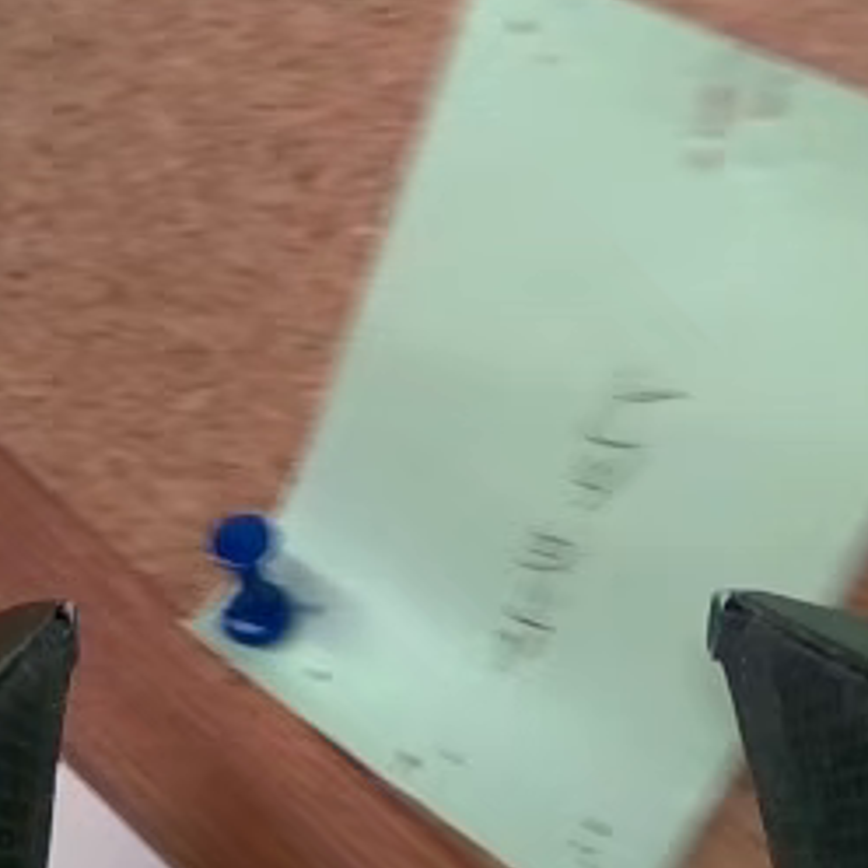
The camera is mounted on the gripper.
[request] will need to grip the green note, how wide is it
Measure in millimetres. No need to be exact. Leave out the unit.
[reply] 55
